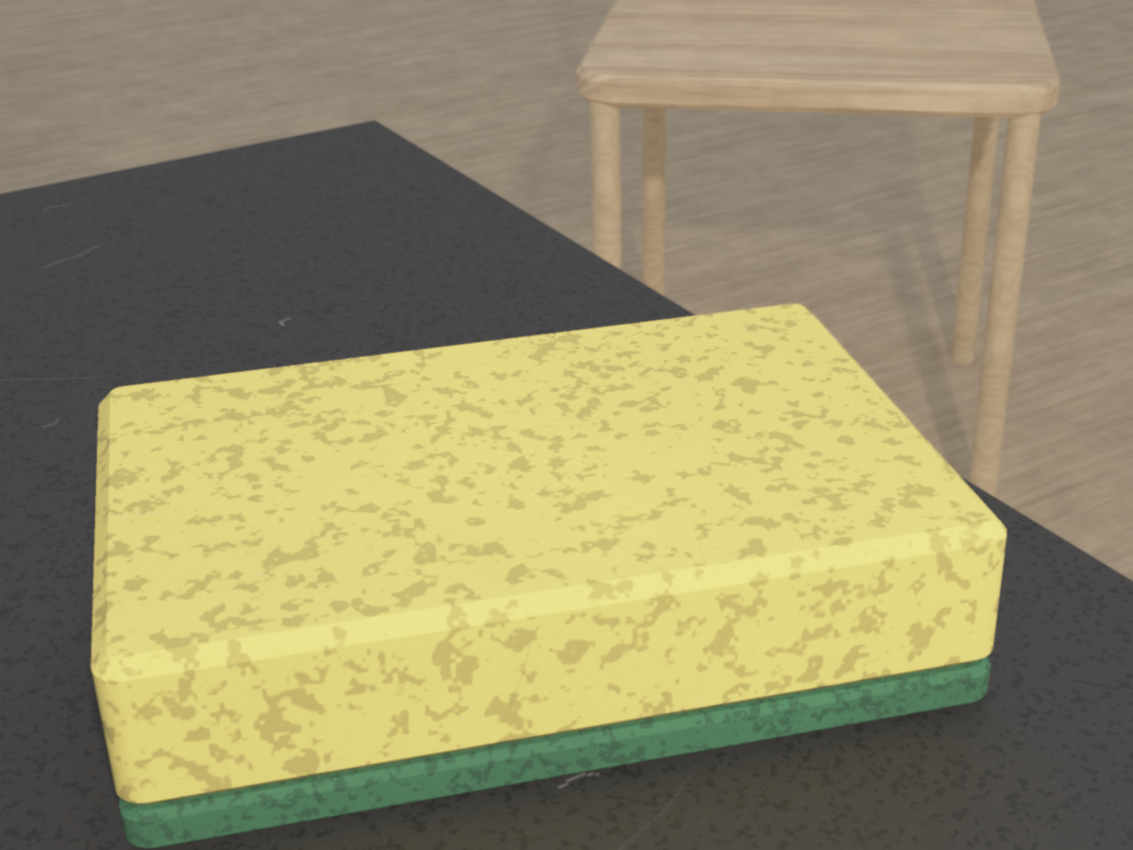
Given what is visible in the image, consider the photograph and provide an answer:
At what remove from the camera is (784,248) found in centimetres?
231.8

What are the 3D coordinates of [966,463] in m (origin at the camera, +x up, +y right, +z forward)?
(-0.042, 0.434, 1.773)

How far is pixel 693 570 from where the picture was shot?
0.649ft

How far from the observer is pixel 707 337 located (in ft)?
0.836

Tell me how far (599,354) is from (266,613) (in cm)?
7.8

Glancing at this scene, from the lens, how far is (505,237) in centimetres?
36.8

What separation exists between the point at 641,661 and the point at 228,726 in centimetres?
5.0

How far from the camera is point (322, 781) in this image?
198 mm

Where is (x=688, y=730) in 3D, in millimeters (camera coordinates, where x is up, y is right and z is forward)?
(-39, 16, 207)

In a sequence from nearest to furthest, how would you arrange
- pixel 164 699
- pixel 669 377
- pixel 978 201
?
pixel 164 699 → pixel 669 377 → pixel 978 201

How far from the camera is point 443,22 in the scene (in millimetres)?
3462

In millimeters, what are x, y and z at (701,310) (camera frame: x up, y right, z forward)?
(150, 176, 2141)

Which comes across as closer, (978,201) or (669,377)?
(669,377)

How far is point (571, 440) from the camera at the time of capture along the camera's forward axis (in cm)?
22.7

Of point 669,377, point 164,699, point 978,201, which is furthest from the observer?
point 978,201

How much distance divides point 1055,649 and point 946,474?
1.29 inches

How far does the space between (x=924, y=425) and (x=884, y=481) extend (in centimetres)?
167.5

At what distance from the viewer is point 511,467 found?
0.221 m

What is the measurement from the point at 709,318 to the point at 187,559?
0.097m

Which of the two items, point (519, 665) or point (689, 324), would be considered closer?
point (519, 665)

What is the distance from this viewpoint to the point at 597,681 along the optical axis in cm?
20.0

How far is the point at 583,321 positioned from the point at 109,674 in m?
0.161
